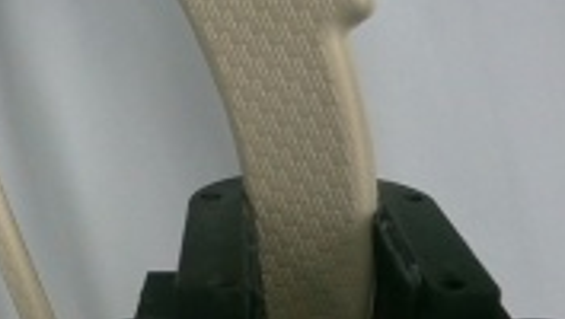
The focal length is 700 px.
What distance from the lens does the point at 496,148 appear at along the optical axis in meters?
0.228

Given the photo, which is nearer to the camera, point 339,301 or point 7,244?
point 339,301

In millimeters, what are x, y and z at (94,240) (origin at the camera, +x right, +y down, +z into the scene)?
(-48, 21, 174)

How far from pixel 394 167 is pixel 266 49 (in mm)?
129

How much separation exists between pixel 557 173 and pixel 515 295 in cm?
4.5

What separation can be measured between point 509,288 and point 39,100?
5.91 inches

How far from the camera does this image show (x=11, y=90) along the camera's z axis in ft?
0.568

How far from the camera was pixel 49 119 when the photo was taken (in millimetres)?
175

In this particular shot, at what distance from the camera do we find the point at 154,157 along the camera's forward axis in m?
0.184

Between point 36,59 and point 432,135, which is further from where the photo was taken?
point 432,135

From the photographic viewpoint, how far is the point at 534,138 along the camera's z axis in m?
0.235

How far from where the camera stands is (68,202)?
17.3 centimetres

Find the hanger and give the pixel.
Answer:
(256, 17)

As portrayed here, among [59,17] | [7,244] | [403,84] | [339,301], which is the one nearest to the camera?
[339,301]

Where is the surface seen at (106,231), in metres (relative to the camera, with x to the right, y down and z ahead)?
(-0.045, 0.019, 0.175)

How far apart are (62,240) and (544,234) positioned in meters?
0.151

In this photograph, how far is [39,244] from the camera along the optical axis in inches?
6.63

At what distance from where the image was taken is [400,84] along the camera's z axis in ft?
0.717
